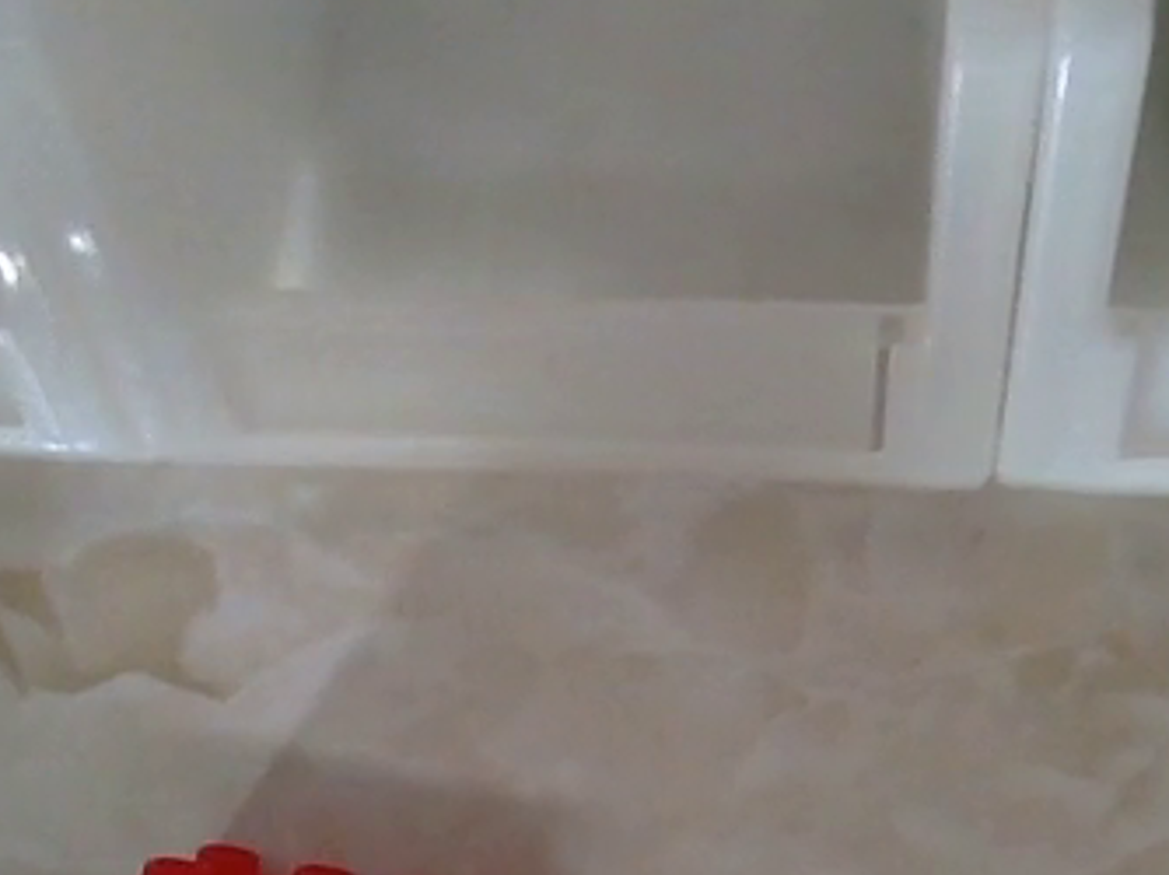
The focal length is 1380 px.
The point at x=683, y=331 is forty-five millimetres above the tabletop.
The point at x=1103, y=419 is forty millimetres above the tabletop.
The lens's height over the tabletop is two hundred nineteen millimetres.
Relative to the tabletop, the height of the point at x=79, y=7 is sixty-eight millimetres.
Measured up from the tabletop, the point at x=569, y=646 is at zero millimetres.
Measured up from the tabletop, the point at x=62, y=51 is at seventy-one millimetres.
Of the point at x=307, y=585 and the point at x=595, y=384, the point at x=595, y=384 is higher.
